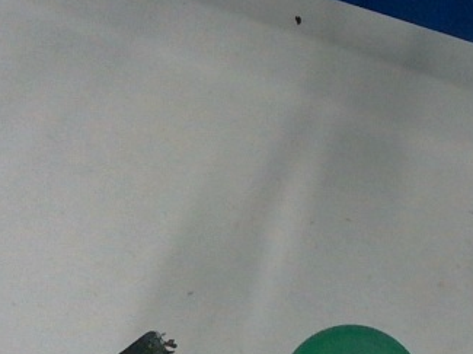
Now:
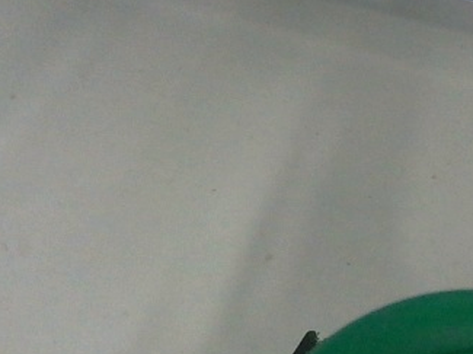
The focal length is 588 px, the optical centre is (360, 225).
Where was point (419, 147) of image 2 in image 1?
[427, 243]
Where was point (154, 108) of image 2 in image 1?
[130, 182]
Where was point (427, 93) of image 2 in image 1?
[439, 173]
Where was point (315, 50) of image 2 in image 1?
[316, 111]
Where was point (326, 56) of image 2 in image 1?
[329, 119]
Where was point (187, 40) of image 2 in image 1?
[172, 93]
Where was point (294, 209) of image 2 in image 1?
[280, 320]
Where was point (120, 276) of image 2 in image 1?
out of view
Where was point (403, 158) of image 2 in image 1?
[408, 256]
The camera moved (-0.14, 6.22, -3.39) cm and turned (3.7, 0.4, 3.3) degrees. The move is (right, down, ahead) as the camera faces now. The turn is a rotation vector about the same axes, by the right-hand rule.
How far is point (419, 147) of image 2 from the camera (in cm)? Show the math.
Same point in image 1: (427, 243)
Lens distortion: small
With the camera's turn undone = (427, 243) rotated by (-3.7, -0.4, -3.3) degrees = (425, 277)
Shift in y = 277 - 147 = 130 px
Pixels from centre = 277 - 225 = 52 px
Depth = (focal length * move down - pixels from centre * move ahead) / shift = (588 * 6.22 - 52 * (-3.39)) / 130 = (3657.36 - (-176.28)) / 130 = 3833.64 / 130 = 29.5 cm
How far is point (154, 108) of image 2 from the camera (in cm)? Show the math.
Same point in image 1: (130, 182)
Lens distortion: small
With the camera's turn undone = (130, 182) rotated by (-3.7, -0.4, -3.3) degrees = (125, 233)
Shift in y = 233 - 108 = 125 px
Pixels from centre = 233 - 225 = 8 px
Depth = (focal length * move down - pixels from centre * move ahead) / shift = (588 * 6.22 - 8 * (-3.39)) / 125 = (3657.36 - (-27.12)) / 125 = 3684.48 / 125 = 29.5 cm
